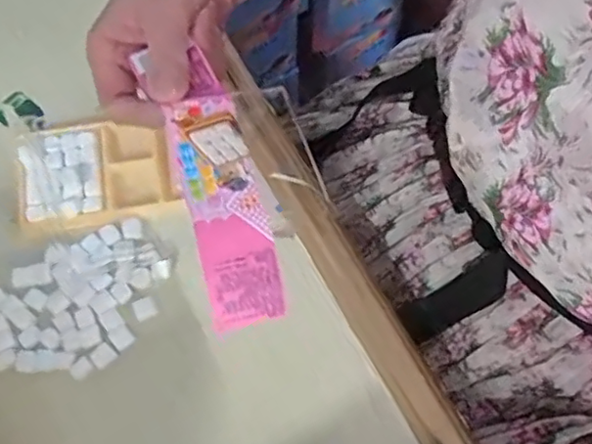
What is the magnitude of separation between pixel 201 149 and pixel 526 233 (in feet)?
0.510

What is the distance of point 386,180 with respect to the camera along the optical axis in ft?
1.368

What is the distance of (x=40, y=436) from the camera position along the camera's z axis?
13.60 inches

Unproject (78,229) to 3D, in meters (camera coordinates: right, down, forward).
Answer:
(-0.142, 0.005, 0.386)

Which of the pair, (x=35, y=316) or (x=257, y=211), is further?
(x=35, y=316)

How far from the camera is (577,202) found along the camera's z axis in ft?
0.764

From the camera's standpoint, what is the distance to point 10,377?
35.5cm

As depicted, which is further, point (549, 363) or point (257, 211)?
point (549, 363)

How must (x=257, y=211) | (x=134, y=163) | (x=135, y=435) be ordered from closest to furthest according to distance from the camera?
(x=257, y=211), (x=135, y=435), (x=134, y=163)

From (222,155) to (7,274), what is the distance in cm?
18.7

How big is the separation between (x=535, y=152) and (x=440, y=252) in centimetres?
15.1

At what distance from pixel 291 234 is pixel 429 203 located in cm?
9.4

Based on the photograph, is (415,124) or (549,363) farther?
(415,124)

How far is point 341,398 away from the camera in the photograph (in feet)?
1.204

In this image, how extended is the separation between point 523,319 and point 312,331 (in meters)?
0.131

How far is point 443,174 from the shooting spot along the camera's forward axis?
0.390m

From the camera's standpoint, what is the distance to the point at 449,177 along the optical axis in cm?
38.8

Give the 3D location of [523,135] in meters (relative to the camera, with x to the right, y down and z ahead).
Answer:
(0.093, -0.036, 0.244)

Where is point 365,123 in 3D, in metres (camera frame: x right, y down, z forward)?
(0.052, -0.074, 0.448)

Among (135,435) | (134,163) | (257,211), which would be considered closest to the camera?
(257,211)

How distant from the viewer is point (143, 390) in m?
0.365

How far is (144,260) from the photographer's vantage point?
1.254 feet

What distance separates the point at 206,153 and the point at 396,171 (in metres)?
0.168
